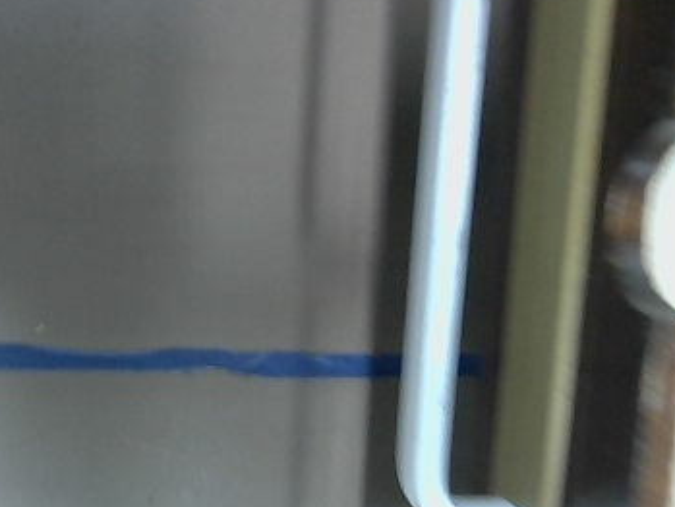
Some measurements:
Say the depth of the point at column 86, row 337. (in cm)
34.2 cm
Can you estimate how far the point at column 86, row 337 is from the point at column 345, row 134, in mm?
134 mm
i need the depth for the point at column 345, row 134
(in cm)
37.6 cm
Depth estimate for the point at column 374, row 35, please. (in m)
0.378 m
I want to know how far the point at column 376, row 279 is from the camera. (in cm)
38.5 cm
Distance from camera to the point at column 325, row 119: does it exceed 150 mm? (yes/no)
yes
